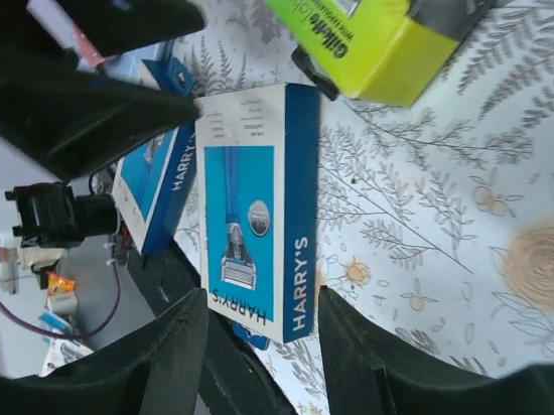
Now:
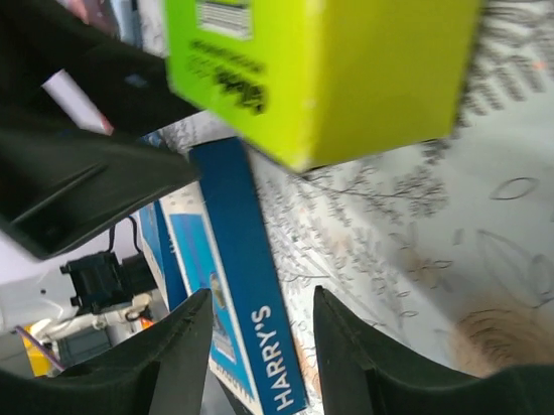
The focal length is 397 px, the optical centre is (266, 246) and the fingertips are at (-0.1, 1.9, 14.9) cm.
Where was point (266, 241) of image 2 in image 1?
[315, 183]
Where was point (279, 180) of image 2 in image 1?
[353, 130]
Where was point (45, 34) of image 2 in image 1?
out of view
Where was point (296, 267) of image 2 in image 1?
[345, 206]
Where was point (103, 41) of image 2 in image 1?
out of view
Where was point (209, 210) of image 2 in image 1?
[285, 142]
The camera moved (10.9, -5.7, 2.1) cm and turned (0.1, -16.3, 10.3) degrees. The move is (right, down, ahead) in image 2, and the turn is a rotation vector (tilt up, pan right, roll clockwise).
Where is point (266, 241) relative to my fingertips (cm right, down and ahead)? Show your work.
In image 1: (315, 183)
Lens distortion: small
Corrected for the turn = (315, 183) rotated by (-0.1, 16.3, -10.3) degrees = (423, 160)
Shift in x = 423 - 266 = 157 px
Pixels from centre = 423 - 266 = 157 px
Depth = (focal length · move right - pixels from centre · move ahead) / shift = (397 · 10.9 - 157 · 2.1) / 157 = (4327.3 - 329.7) / 157 = 3997.6 / 157 = 25.5 cm
Right of the camera = (x - centre x) · depth / focal length = (266 - 266) · 25.5 / 397 = 0.0 cm
Down from the camera = (y - centre y) · depth / focal length = (241 - 246) · 25.5 / 397 = -0.3 cm
From the fingertips = (right, down, depth) - fingertips = (0.0, -0.3, 25.5) - (-0.1, 1.9, 14.9) = (0.1, -2.2, 10.6) cm
If I closed now, would that point be between the fingertips? no
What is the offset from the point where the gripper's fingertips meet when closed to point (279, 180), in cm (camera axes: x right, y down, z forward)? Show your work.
In image 1: (353, 130)
Lens distortion: small
Corrected for the turn = (353, 130) rotated by (-0.1, 16.3, -10.3) degrees = (456, 93)
Shift in x = 456 - 279 = 177 px
Pixels from centre = 456 - 266 = 190 px
Depth = (focal length · move right - pixels from centre · move ahead) / shift = (397 · 10.9 - 190 · 2.1) / 177 = (4327.3 - 399) / 177 = 3928.3 / 177 = 22.2 cm
Right of the camera = (x - centre x) · depth / focal length = (279 - 266) · 22.2 / 397 = 0.7 cm
Down from the camera = (y - centre y) · depth / focal length = (180 - 246) · 22.2 / 397 = -3.7 cm
From the fingertips = (right, down, depth) - fingertips = (0.7, -3.7, 22.2) - (-0.1, 1.9, 14.9) = (0.8, -5.6, 7.3) cm
If I closed now, would that point be between the fingertips? no
